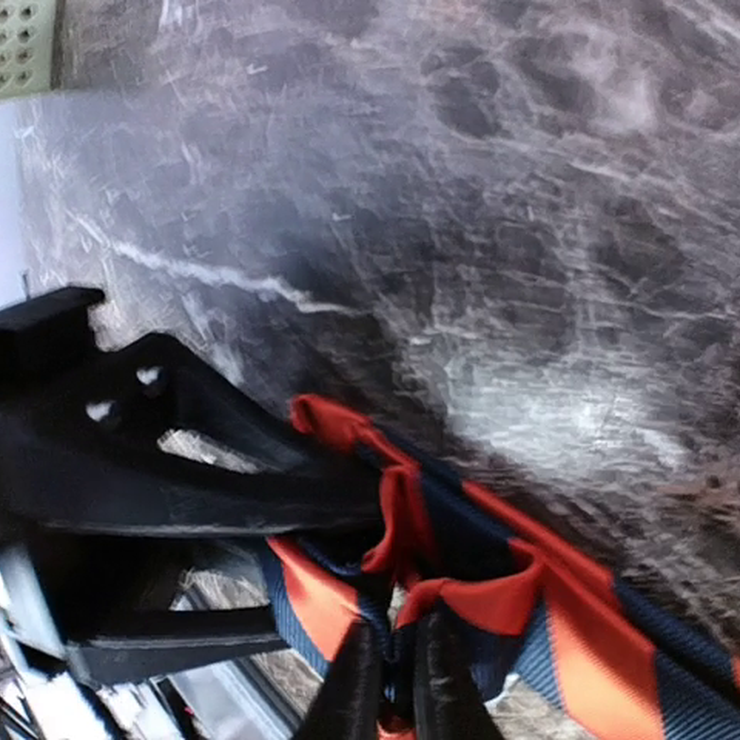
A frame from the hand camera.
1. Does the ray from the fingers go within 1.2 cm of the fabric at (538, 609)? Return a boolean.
False
